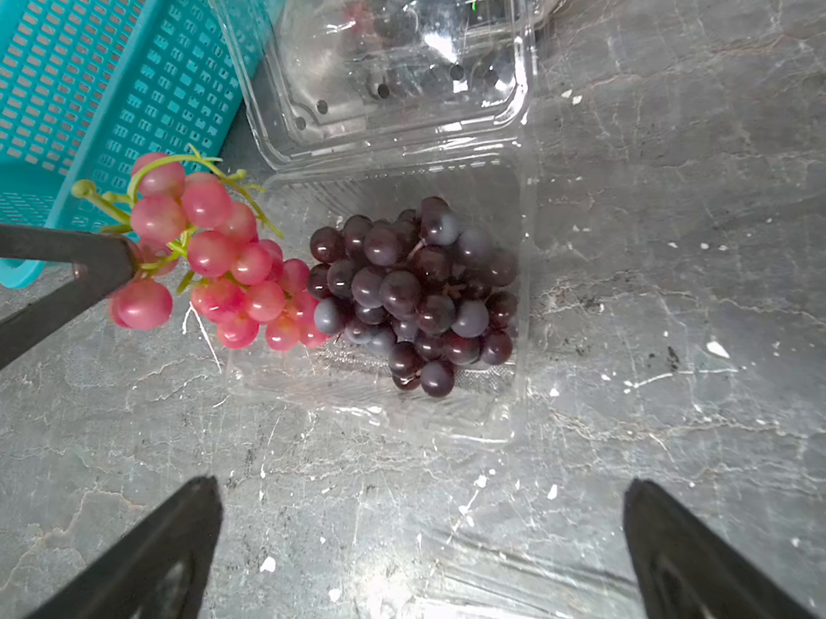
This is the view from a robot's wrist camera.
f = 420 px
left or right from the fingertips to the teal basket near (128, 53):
left
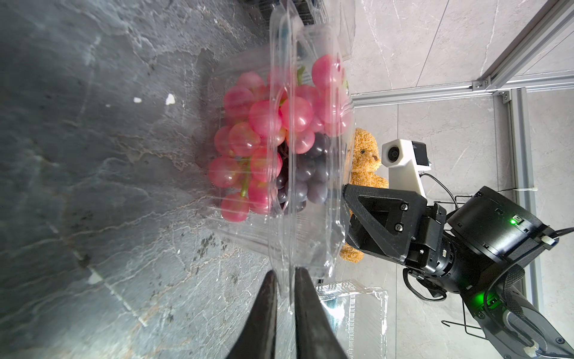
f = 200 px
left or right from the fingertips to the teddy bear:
right
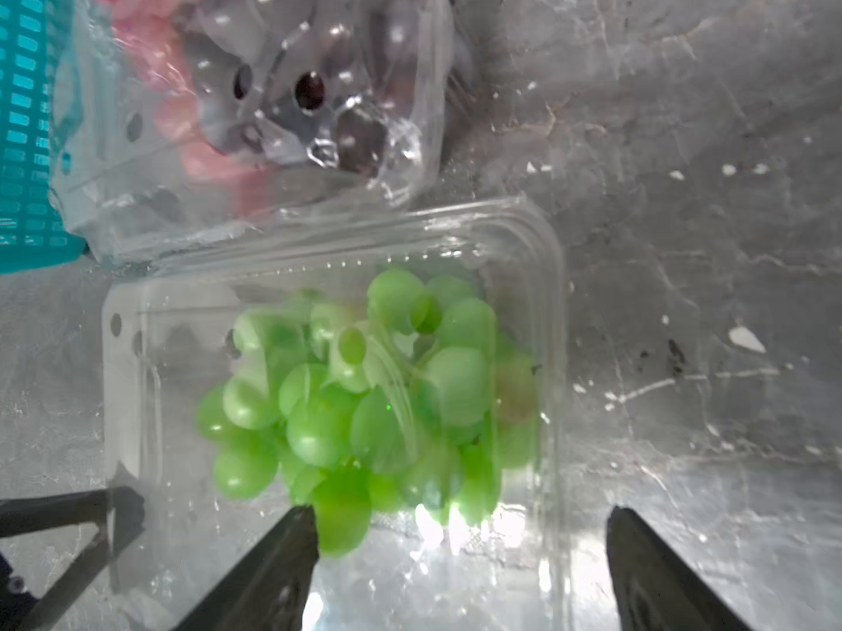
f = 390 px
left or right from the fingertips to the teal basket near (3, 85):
left
